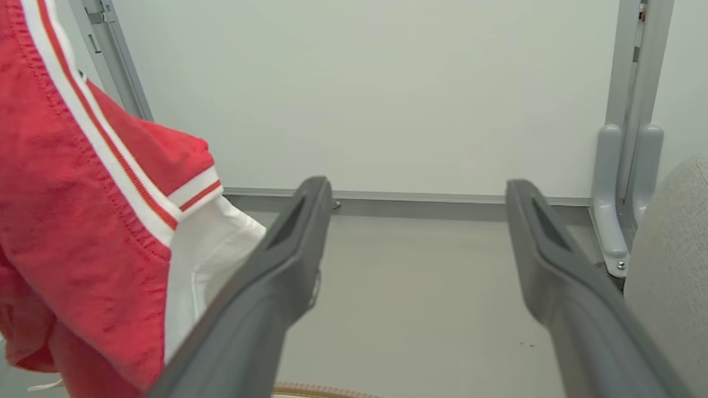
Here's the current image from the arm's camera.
How far off is the spot at x=257, y=125 from whoever took this picture? In cm, please.
Answer:
~94.8 cm
Calculate the distance from the spot at x=146, y=284 to the spot at x=133, y=7. In cm, please.
Answer:
~88.3 cm
For the log: distance between the spot at x=257, y=125 and the spot at x=171, y=90? In cm, please.
Answer:
~19.9 cm
Less than 44 cm between the lens and the spot at x=618, y=93? Write 1 for yes and 0 for no.
Answer:
0
So how far away from us is the spot at x=146, y=284 in this picture? In cm, please.
Answer:
~18.5 cm
How far away does the spot at x=396, y=126 sit from the point where this was shot? In cm, please.
Answer:
~85.2 cm
In this picture, how far from the camera is the spot at x=133, y=7? In cm, please.
Answer:
~87.9 cm
Depth reading at the spot at x=171, y=90? In cm, please.
Answer:
~96.3 cm
